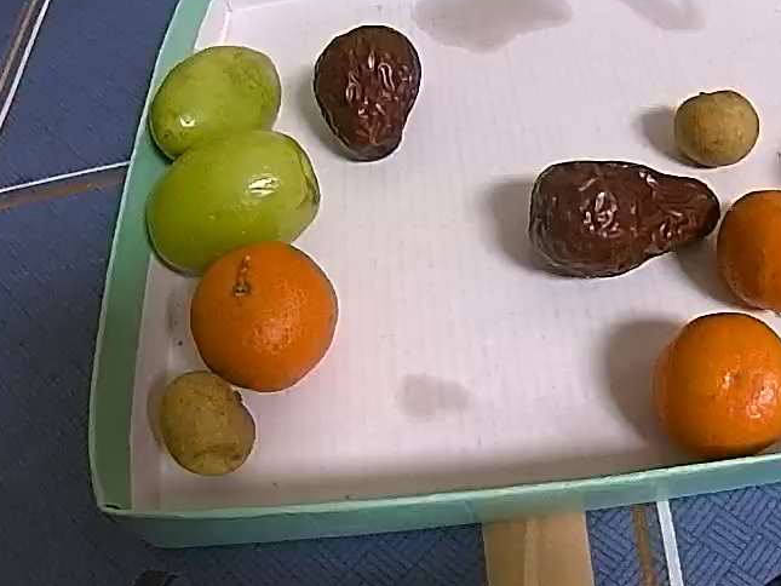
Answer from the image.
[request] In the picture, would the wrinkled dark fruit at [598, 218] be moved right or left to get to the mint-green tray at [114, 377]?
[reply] left
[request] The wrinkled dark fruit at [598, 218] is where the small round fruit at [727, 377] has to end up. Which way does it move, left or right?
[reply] left
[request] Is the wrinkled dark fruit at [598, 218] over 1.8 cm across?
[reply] yes
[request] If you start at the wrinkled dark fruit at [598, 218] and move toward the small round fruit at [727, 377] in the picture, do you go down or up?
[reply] down
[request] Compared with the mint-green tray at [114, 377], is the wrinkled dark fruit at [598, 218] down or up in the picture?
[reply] up
